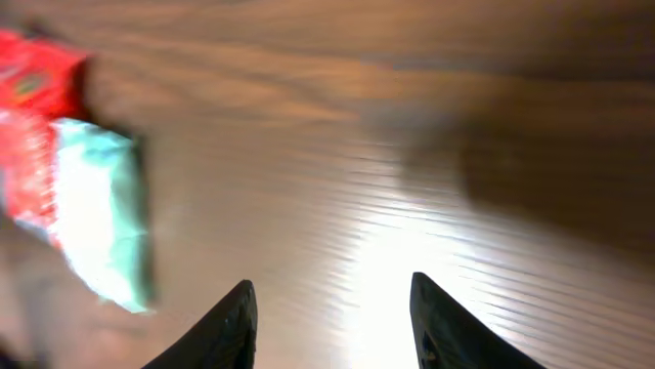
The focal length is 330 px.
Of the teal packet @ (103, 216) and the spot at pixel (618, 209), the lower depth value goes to the spot at pixel (618, 209).
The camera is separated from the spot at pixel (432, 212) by 13cm.
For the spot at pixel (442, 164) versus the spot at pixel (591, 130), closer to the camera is the spot at pixel (591, 130).
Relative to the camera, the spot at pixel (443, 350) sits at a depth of 7cm.
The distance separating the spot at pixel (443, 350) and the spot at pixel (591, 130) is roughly 8cm.
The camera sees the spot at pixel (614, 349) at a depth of 10cm.
